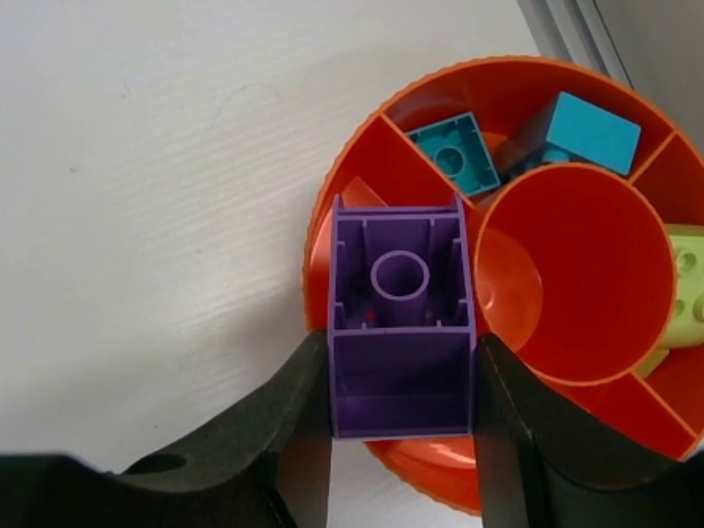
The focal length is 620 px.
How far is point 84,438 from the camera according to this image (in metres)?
0.260

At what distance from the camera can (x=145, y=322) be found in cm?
26.8

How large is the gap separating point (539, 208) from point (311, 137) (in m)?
0.117

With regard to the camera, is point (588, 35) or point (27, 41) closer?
point (27, 41)

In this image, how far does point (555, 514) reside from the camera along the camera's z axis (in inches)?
2.42

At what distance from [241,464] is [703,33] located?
1.028 ft

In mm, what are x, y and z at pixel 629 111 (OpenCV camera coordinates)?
(97, -53, 207)

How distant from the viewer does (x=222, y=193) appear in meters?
0.278

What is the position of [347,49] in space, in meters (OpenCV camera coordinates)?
(-0.002, -0.101, 0.293)

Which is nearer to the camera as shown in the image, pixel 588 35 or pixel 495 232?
pixel 495 232

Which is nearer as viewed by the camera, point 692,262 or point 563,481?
point 563,481

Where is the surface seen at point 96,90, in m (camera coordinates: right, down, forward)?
(-0.109, -0.075, 0.278)

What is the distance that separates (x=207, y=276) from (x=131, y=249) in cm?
3.3

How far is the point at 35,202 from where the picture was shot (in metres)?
0.270

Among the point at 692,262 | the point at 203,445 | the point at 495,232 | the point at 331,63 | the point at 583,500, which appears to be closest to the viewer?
the point at 583,500

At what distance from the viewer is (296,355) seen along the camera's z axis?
0.129 meters

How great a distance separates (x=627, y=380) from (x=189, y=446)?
160 millimetres

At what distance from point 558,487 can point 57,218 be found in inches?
10.09

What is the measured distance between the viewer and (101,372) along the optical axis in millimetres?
264

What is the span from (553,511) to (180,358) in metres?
0.226

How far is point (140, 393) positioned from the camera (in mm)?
265

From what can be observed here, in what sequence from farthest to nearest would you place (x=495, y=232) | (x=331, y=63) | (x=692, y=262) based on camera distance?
(x=331, y=63) → (x=495, y=232) → (x=692, y=262)

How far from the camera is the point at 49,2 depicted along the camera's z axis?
0.919 feet
